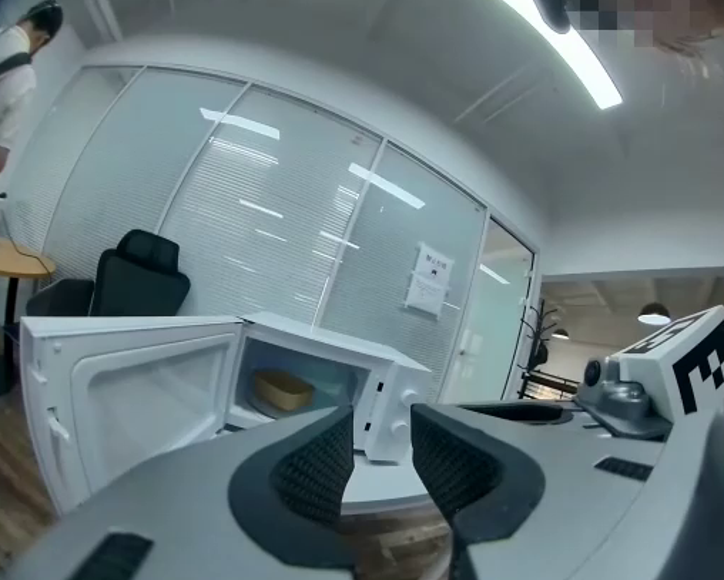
1. How far into the scene is pixel (580, 309), counting from the camera?
I'd say 8.9ft.
2. Taking 12ft as the threshold, is pixel (451, 361) beyond it from the camera? Return a boolean.
false
3. Give me the range from the camera to pixel (394, 402).
I'd say 1.4ft.
